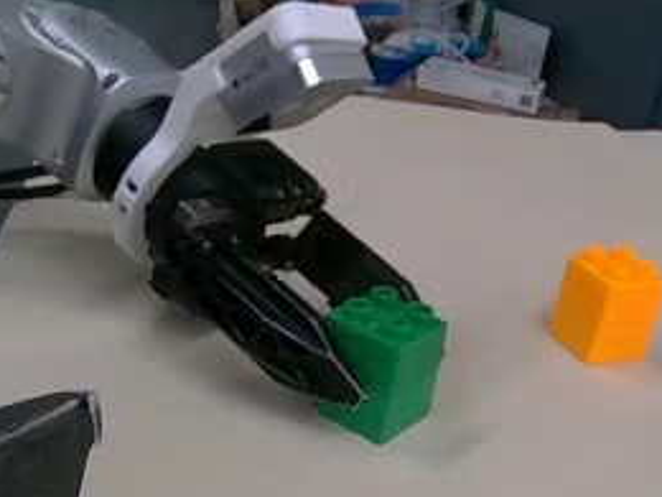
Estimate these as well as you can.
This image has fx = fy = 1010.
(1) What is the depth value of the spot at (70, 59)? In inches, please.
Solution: Roughly 14.8 inches.
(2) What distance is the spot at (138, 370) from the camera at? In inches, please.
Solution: That's 14.3 inches.
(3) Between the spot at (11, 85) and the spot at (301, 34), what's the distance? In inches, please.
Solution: 4.4 inches or so.
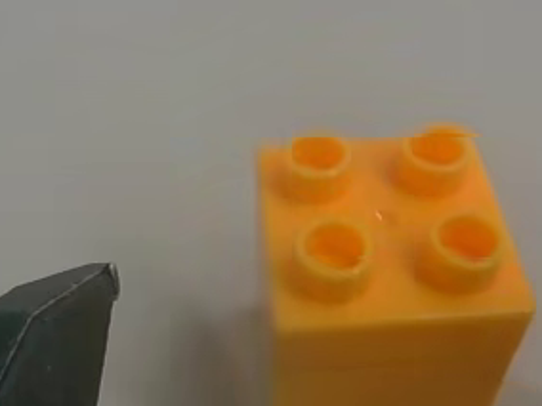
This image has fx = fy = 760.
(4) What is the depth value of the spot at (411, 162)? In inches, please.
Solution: Roughly 3.8 inches.
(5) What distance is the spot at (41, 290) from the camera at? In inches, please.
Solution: That's 3.3 inches.
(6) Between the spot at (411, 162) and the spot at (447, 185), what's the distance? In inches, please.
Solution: 0.2 inches or so.
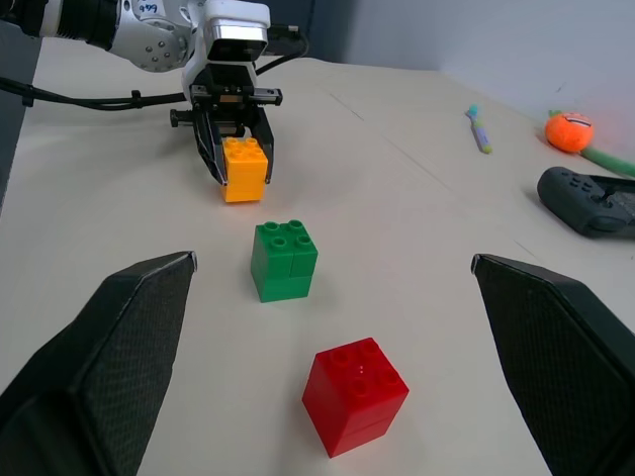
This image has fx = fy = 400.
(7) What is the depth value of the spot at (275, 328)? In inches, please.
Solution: Roughly 9.4 inches.
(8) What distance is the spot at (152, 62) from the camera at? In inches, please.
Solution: That's 13.7 inches.
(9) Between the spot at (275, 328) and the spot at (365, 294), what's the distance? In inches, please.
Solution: 2.8 inches or so.
